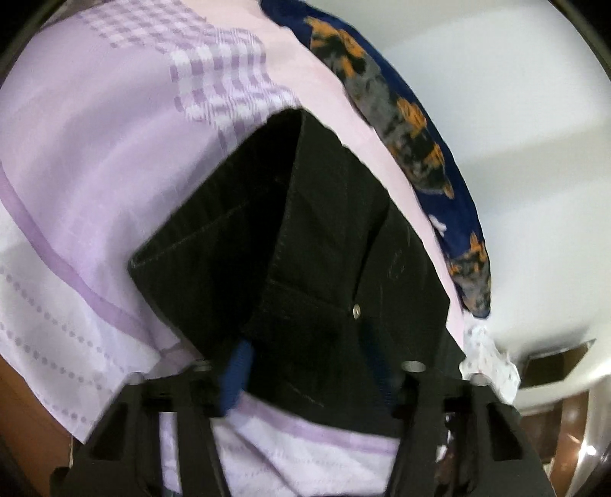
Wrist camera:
Q: Estimate how far from the lens the spot at (x=194, y=125) is. Answer in millimeters.
A: 131
Q: Give the depth of the spot at (x=133, y=209) relative to the camera. Answer in millimeters.
A: 98
Q: need distance the spot at (x=194, y=125) to the spot at (x=149, y=357)
Answer in millimeters.
A: 148
Q: What's nearer the camera in this picture, the spot at (x=311, y=452) or the spot at (x=149, y=357)?
A: spot at (x=149, y=357)
Q: From where this photo was taken, how far away is the spot at (x=466, y=277)? Answer in millimeters.
A: 587
Q: Straight-line distance, the spot at (x=173, y=345) to the spot at (x=349, y=427)? Answer in millimeters.
A: 163
Q: Work out how far the spot at (x=173, y=345) is from the camera's viewpoint. Answer in millimeters.
A: 100
Q: I want to know how far the spot at (x=349, y=427) is from the camera. Answer in millimeters.
A: 167
